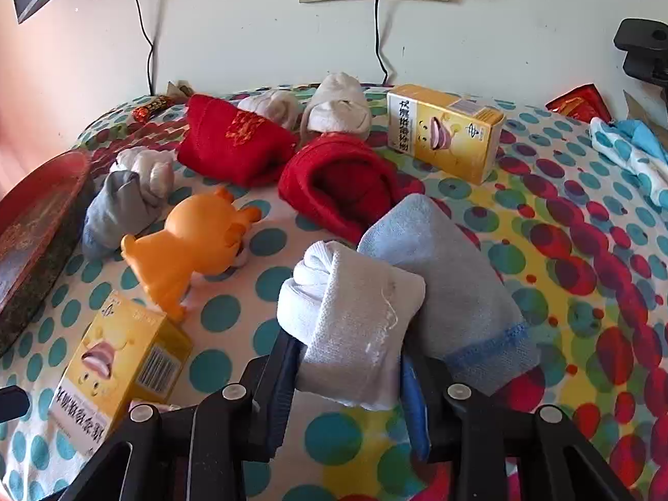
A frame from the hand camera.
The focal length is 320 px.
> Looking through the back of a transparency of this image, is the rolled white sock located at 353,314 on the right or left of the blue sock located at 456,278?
right
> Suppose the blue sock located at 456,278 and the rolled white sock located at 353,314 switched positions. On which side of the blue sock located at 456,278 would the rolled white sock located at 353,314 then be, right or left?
right
